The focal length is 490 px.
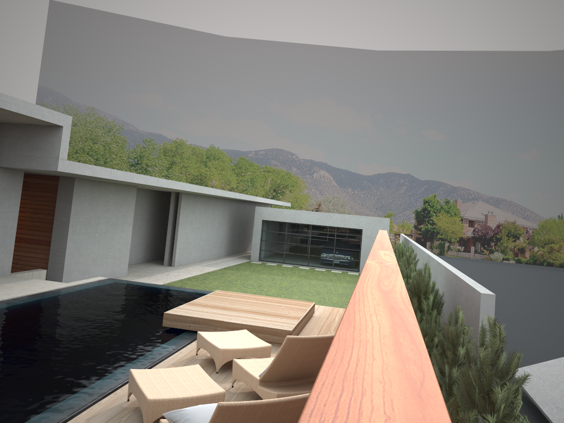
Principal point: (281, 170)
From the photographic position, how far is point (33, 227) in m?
13.2

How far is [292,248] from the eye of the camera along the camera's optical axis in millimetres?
24695

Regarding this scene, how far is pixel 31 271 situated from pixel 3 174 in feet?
8.40

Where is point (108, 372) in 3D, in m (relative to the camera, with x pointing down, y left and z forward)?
(2.24, 1.92, 5.40)

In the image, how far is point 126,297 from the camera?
9542 millimetres

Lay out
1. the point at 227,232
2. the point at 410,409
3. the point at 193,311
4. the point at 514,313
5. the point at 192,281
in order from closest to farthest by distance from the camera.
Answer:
the point at 410,409
the point at 193,311
the point at 192,281
the point at 514,313
the point at 227,232

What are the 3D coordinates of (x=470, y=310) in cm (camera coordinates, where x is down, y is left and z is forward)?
(206, -276, 715)

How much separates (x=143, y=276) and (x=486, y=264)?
3689 centimetres

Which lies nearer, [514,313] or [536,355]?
[536,355]

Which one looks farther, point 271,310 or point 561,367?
point 561,367

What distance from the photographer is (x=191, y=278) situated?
16.8m

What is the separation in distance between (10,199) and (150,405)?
8.30 metres

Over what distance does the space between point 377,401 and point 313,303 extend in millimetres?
9094

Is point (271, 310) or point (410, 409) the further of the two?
point (271, 310)

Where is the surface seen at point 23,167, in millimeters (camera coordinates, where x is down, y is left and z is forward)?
(-72, 5310, 10015)

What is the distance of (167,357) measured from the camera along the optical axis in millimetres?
6155

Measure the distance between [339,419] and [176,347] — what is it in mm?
6604

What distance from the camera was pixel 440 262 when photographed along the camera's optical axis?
443 inches

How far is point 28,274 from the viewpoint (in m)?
11.4

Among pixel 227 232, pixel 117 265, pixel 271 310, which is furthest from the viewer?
pixel 227 232

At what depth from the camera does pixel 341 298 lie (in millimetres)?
15521

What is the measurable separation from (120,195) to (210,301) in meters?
7.60

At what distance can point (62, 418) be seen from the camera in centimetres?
421
